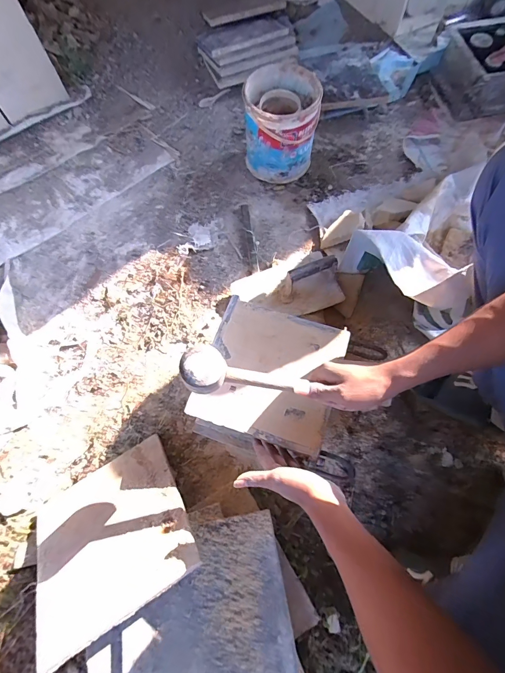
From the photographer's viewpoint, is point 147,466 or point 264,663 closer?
point 264,663

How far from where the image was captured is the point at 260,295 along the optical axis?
0.750 m

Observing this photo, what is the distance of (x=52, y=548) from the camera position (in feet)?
1.756

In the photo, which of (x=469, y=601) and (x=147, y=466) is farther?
(x=147, y=466)

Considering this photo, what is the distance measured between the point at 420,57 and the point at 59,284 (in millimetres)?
1286

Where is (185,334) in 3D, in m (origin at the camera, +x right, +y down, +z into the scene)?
(-0.150, -0.004, 0.742)

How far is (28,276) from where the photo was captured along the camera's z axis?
0.824 m

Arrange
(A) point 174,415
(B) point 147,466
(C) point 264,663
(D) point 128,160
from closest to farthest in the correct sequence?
1. (C) point 264,663
2. (B) point 147,466
3. (A) point 174,415
4. (D) point 128,160

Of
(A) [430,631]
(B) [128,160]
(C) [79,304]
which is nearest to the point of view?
(A) [430,631]

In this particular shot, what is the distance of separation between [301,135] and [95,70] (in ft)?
2.570

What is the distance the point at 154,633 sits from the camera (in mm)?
481

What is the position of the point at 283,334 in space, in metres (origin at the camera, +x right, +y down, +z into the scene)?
(0.056, -0.001, 0.598)

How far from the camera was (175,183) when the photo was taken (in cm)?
91.9

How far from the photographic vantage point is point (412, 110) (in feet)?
3.372

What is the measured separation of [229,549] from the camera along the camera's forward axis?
20.51 inches

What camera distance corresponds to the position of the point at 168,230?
33.68 inches

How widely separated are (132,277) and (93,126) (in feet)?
1.944

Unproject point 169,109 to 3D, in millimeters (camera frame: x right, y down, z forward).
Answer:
(-248, -679, 1008)

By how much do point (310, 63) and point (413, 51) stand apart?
1.131ft

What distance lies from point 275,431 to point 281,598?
24.5 centimetres

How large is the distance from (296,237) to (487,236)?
469 mm

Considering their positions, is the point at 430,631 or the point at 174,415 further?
the point at 174,415

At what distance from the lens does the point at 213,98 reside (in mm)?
1018
